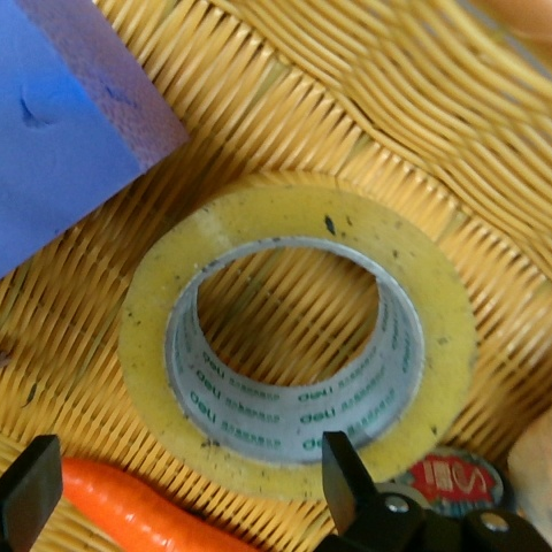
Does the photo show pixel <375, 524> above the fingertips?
No.

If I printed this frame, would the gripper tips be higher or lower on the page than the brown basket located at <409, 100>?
Lower.

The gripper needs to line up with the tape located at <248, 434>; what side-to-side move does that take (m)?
0.021 m to the right.

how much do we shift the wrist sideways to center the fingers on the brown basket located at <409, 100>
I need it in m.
0.068 m to the right.

